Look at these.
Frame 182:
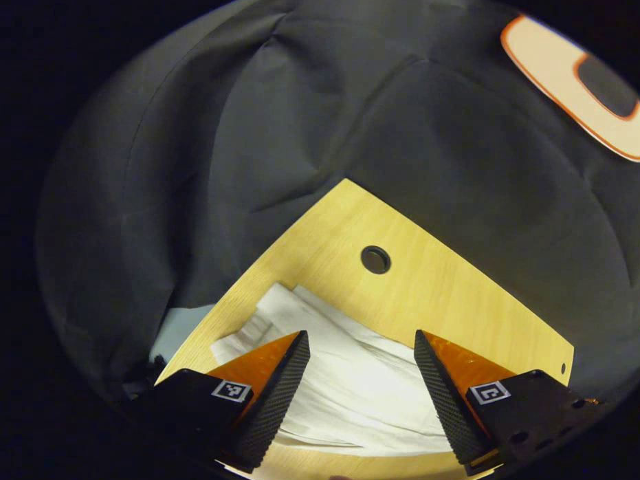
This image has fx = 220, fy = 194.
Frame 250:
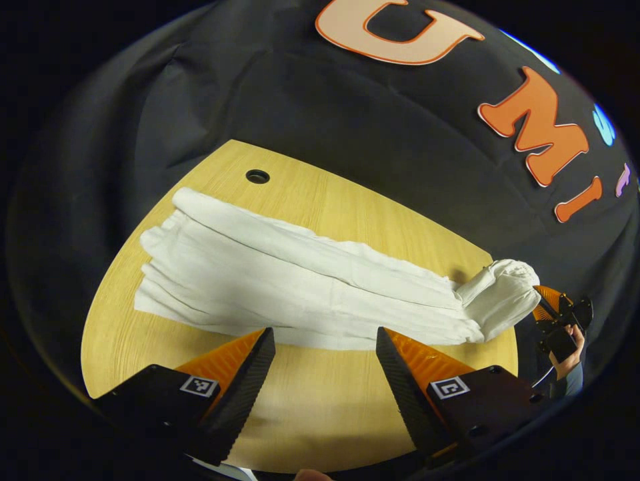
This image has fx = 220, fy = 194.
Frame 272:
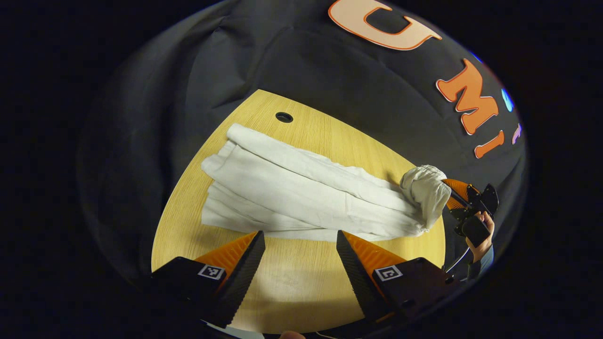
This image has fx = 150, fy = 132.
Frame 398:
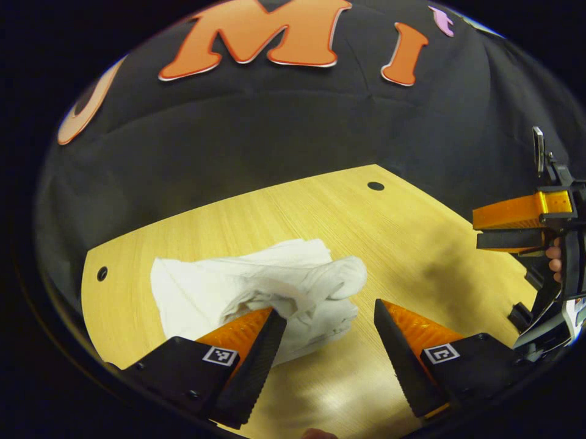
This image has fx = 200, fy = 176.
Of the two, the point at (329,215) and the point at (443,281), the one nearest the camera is the point at (443,281).
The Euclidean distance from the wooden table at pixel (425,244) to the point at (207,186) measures 51.4cm.
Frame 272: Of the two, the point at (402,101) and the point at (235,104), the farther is the point at (235,104).
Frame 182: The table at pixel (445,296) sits 36.0cm from the camera.
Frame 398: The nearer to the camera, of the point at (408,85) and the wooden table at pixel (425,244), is the wooden table at pixel (425,244).
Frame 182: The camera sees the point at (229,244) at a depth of 50.7cm.
